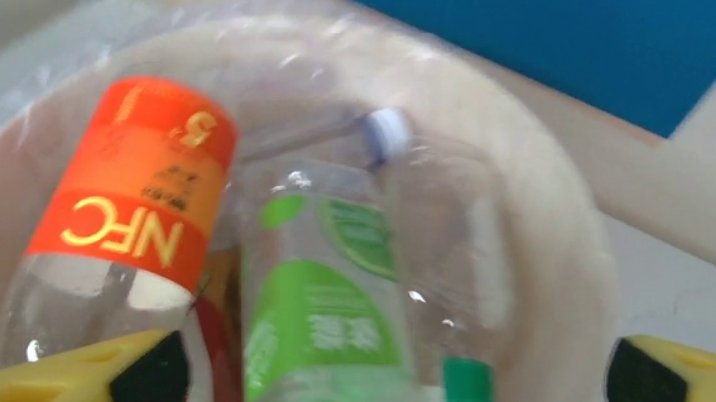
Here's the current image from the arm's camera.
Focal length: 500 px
### Hey, is the green label @ [311, 312] within 5.7 cm of your fingertips right now?
No.

### What side-to-side motion aligns the claw with the orange label @ [134, 186]?
9.4 cm to the left.

### fingertips to the orange label @ [134, 186], forward component along the gripper's axis only?
Around 8.7 cm.

